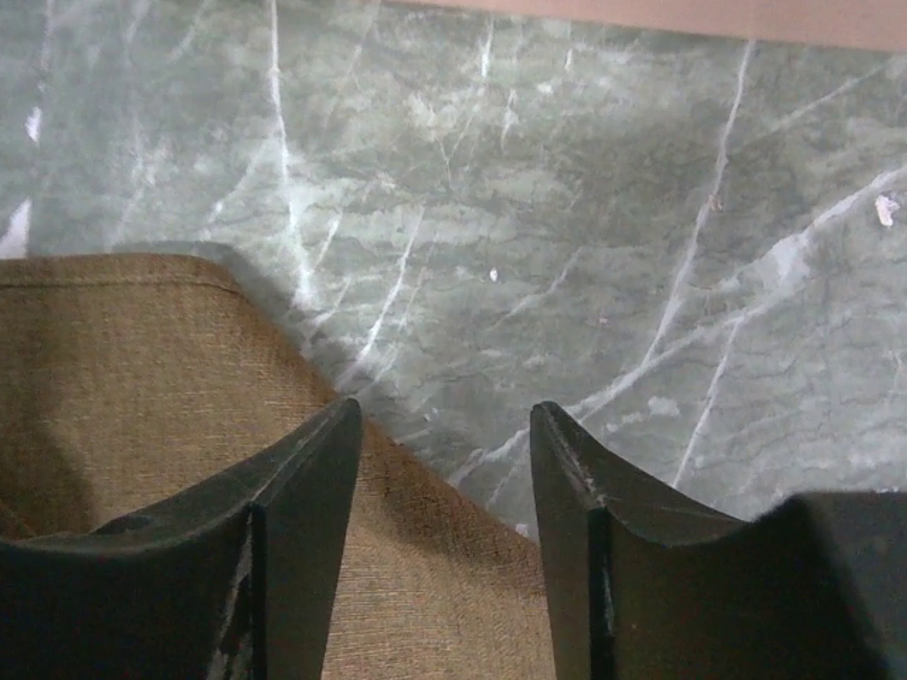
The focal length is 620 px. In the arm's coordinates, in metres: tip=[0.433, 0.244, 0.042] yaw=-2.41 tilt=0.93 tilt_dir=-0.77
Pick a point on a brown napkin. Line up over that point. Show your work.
Brown napkin: pixel (80, 378)
Spot straight below the gripper: (459, 406)
Error right in the image ~ -0.116 m
Error up in the image ~ 0.009 m
Image right, in the arm's axes = (cos(yaw), sin(yaw)) = (cos(-2.41), sin(-2.41)) = (-0.744, -0.668)
Image up, in the arm's axes = (-sin(yaw), cos(yaw)) = (0.668, -0.744)
Move = error right * image right + error up * image up = -0.116 * (-0.744, -0.668) + 0.009 * (0.668, -0.744) = (0.092, 0.071) m
Goal = tip + move = (0.433, 0.244) + (0.092, 0.071) = (0.525, 0.315) m
Distance to move = sqrt(0.092**2 + 0.071**2) = 0.116 m
Lined up to begin with (within 0.02 m)? 0.116 >= 0.02, so no
